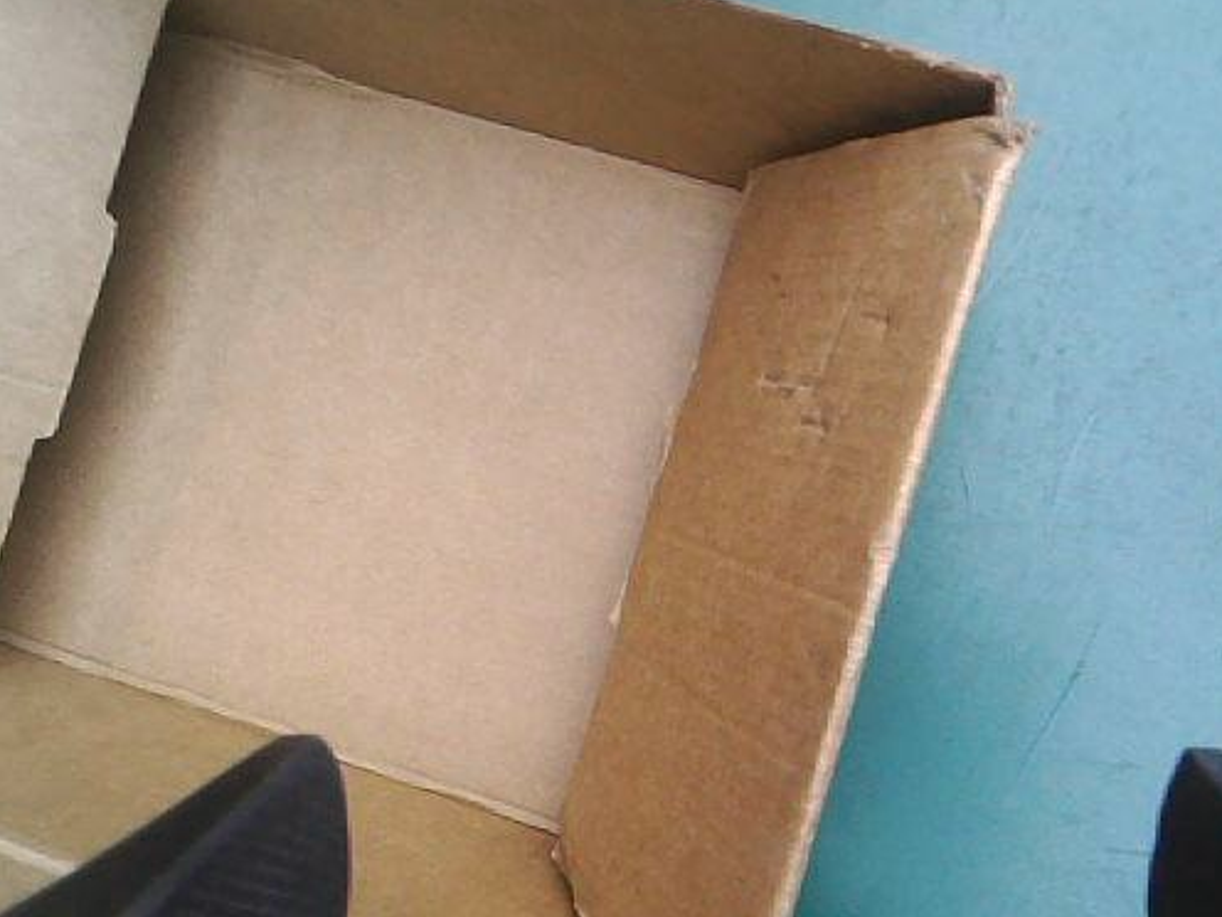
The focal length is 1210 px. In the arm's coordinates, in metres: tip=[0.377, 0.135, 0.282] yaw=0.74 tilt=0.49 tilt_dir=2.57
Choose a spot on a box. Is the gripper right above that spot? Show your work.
Box: pixel (526, 319)
Going straight down, the gripper lands at: (811, 751)
Error right in the image ≈ -0.085 m
Error up in the image ≈ 0.103 m
Image right, in the arm's axes = (cos(yaw), sin(yaw)) = (cos(0.74), sin(0.74)) = (0.738, 0.674)
Image up, in the arm's axes = (-sin(yaw), cos(yaw)) = (-0.674, 0.738)
Move = error right × image right + error up × image up = -0.085 × (0.738, 0.674) + 0.103 × (-0.674, 0.738) = (-0.132, 0.019) m
Goal = tip + move = (0.377, 0.135) + (-0.132, 0.019) = (0.245, 0.154) m
Length of the move = √((-0.132)² + 0.019²) = 0.133 m
Lined up (within 0.02 m)? 0.133 ≥ 0.02, so no
